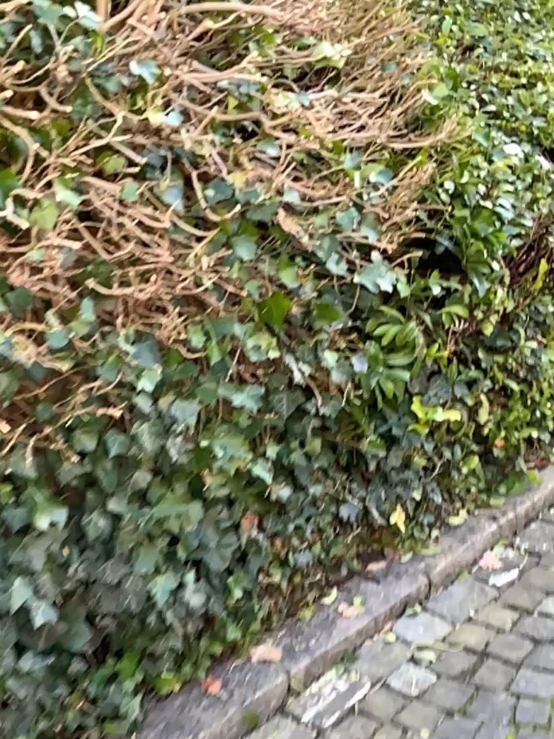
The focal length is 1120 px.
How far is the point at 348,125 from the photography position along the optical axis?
277cm

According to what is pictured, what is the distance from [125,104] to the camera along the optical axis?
227cm

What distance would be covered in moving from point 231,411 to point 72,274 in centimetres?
54

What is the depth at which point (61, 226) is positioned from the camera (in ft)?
6.73

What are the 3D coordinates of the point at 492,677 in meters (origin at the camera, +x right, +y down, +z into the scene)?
(0.50, 0.72, 2.59)

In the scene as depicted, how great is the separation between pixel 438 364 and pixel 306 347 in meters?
0.59

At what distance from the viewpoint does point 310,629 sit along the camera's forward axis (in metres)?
2.72

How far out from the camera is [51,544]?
213 centimetres

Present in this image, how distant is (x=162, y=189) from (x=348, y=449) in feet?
2.73

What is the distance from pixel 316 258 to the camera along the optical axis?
257 cm

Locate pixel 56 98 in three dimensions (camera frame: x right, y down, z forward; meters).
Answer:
(-0.42, -0.51, 2.18)

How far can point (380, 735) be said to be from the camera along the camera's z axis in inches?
94.8

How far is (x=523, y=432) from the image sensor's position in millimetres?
3437

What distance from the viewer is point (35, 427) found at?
7.07ft

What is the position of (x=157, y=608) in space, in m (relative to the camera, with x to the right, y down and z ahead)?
(-0.26, 0.51, 2.38)
